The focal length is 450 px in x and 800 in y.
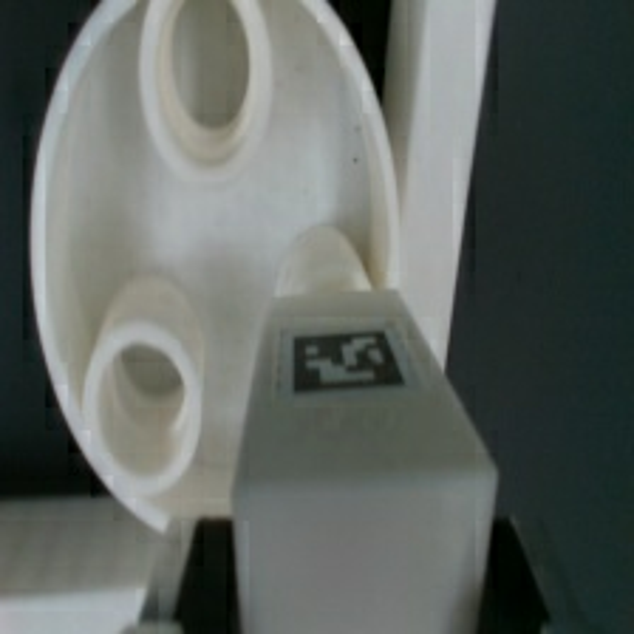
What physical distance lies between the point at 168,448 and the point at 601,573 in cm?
21.5

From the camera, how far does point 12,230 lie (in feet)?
0.48

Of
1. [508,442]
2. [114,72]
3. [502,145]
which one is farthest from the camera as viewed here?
[508,442]

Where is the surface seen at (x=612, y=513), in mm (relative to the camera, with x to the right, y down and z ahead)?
(144, 56, 221)

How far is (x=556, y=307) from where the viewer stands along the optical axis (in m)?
0.19

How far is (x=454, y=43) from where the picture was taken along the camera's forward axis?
0.13m

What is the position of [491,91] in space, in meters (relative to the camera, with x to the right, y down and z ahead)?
(0.063, -0.046, 0.166)

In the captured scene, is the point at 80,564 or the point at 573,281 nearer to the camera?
the point at 80,564

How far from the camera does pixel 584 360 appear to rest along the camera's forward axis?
0.653 feet

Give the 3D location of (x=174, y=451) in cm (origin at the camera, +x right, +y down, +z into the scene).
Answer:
(-4.9, 2.6, 14.8)

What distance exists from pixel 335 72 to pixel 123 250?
77 millimetres

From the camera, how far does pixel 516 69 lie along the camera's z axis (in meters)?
0.17

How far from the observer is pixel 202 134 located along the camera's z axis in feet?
0.48

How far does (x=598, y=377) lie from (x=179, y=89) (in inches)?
7.44

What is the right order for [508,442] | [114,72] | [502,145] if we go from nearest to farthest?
[114,72], [502,145], [508,442]

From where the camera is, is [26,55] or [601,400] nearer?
[26,55]

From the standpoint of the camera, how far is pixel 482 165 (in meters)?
0.17

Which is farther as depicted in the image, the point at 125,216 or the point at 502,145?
the point at 502,145

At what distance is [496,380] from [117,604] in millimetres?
153

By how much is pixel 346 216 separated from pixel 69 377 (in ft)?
0.30

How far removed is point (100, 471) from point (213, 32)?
0.09m

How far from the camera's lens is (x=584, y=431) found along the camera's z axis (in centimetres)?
20.7

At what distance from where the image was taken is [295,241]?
0.16 m
